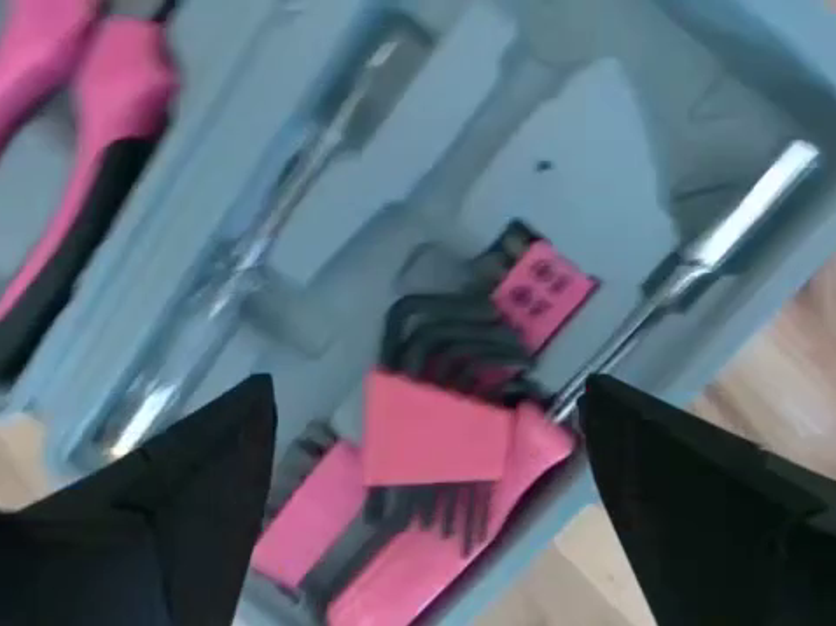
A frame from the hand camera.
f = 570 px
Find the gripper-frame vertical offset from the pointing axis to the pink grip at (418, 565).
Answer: 6.2 cm down
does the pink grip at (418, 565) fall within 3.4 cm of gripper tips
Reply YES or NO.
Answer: NO
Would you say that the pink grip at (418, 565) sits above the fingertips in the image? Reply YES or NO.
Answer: NO
